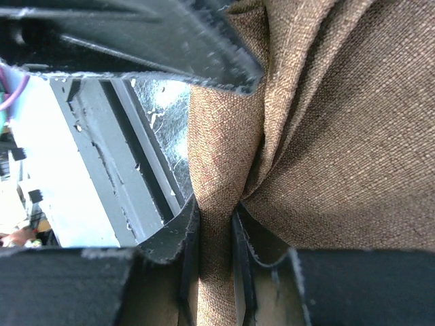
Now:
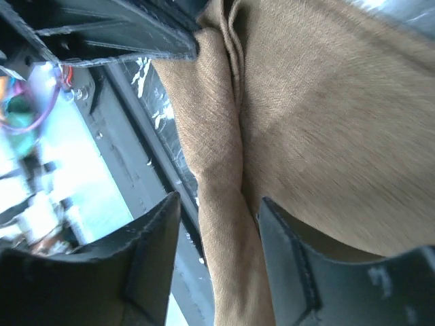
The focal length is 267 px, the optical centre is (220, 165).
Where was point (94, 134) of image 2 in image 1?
[72, 125]
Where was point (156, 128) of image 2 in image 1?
[151, 128]
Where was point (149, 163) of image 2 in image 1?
[137, 169]
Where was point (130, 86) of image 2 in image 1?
hidden
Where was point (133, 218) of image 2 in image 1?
[112, 227]
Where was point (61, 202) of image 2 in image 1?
[29, 193]
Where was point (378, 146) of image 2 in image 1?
out of view
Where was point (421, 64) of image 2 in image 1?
out of view
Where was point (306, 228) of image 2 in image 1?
on the gripper
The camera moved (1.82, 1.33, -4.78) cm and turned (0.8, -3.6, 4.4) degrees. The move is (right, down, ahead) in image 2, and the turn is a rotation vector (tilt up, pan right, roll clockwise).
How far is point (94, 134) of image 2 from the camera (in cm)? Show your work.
In image 1: (72, 125)
Lens distortion: small
With the camera's turn undone = (72, 125) rotated by (-0.8, 3.6, -4.4) degrees = (91, 140)
Disparity in y = 140 - 134 = 6 px, too small to triangulate
Depth by eye: about 35.5 cm
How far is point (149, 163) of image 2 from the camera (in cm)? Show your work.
In image 1: (137, 169)
Lens distortion: small
With the camera's turn undone = (137, 169) rotated by (-0.8, 3.6, -4.4) degrees = (156, 178)
Disparity in y = 178 - 163 = 15 px
Pixels from centre = 178 - 165 = 13 px
Depth = (focal length * move down - pixels from centre * move ahead) / disparity = (267 * 1.33 - 13 * (-4.78)) / 15 = (355.11 - (-62.14)) / 15 = 417.25 / 15 = 27.8 cm
